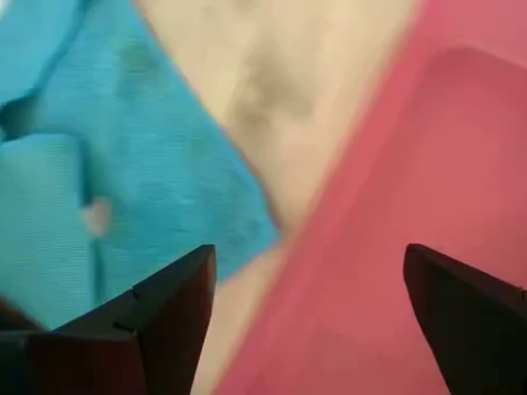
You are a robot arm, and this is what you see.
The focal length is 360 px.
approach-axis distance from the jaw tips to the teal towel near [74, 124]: 12.9 cm
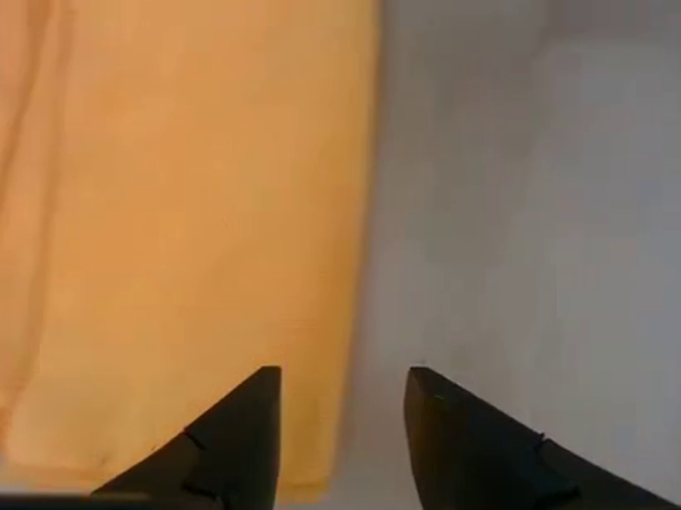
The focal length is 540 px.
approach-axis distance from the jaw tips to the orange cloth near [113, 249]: 8.3 cm
